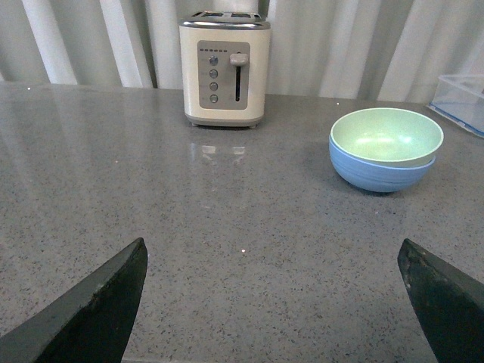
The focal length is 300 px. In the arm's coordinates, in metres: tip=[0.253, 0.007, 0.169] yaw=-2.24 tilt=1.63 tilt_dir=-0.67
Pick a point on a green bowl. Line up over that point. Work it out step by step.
Green bowl: pixel (397, 138)
Where the gripper would land: below the picture
Error right in the picture ≈ 0.230 m
Error up in the picture ≈ 0.353 m
Picture right, in the arm's axes = (cos(yaw), sin(yaw)) = (cos(-2.24), sin(-2.24)) = (-0.620, -0.784)
Picture up, in the arm's axes = (-sin(yaw), cos(yaw)) = (0.784, -0.620)
Move = error right × picture right + error up × picture up = 0.230 × (-0.620, -0.784) + 0.353 × (0.784, -0.620) = (0.134, -0.399) m
Target = tip + move = (0.253, 0.007) + (0.134, -0.399) = (0.387, -0.392) m
Length of the move = √(0.134² + (-0.399)²) = 0.421 m
Lined up already (within 0.02 m)? 0.421 ≥ 0.02, so no
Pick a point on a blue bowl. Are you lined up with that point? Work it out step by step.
Blue bowl: pixel (370, 177)
Where the gripper would land: below the picture
Error right in the picture ≈ 0.158 m
Error up in the picture ≈ 0.259 m
Picture right, in the arm's axes = (cos(yaw), sin(yaw)) = (cos(-2.24), sin(-2.24)) = (-0.620, -0.784)
Picture up, in the arm's axes = (-sin(yaw), cos(yaw)) = (0.784, -0.620)
Move = error right × picture right + error up × picture up = 0.158 × (-0.620, -0.784) + 0.259 × (0.784, -0.620) = (0.105, -0.284) m
Target = tip + move = (0.253, 0.007) + (0.105, -0.284) = (0.358, -0.277) m
Length of the move = √(0.105² + (-0.284)²) = 0.303 m
Lined up (within 0.02 m)? 0.303 ≥ 0.02, so no
